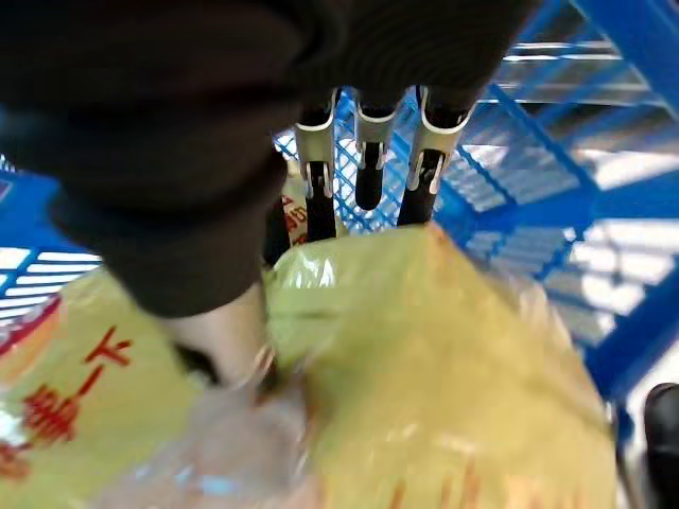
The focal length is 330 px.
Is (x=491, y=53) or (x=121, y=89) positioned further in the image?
(x=491, y=53)

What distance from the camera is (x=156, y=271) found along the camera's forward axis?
5.5 centimetres

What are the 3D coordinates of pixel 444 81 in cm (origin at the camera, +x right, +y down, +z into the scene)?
(2.6, -4.0, 7.1)

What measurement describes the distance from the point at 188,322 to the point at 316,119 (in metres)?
0.098

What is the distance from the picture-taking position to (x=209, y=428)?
87 mm

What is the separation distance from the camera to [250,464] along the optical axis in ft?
0.261

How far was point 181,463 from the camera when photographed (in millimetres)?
82

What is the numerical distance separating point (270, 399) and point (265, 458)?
0.014 m

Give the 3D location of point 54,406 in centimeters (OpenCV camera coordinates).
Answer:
(-8.4, 4.2, 10.4)

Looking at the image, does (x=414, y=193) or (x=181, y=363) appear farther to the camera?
(x=414, y=193)

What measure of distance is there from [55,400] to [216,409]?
2.30 inches

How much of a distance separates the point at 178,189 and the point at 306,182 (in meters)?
0.117

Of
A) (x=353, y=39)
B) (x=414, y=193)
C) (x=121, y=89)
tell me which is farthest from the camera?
(x=414, y=193)

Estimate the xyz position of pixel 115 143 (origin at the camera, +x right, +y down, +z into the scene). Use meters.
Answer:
(-0.025, -0.015, 0.041)

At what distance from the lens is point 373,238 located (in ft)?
0.360

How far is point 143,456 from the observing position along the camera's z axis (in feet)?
0.292

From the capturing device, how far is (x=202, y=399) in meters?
0.093

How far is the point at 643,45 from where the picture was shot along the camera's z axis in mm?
134

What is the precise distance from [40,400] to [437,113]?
16.3 cm

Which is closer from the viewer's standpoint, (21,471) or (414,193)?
(21,471)

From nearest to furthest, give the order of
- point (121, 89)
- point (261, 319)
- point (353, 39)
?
point (121, 89)
point (353, 39)
point (261, 319)

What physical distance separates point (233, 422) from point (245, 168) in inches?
2.60

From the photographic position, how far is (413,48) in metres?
0.060
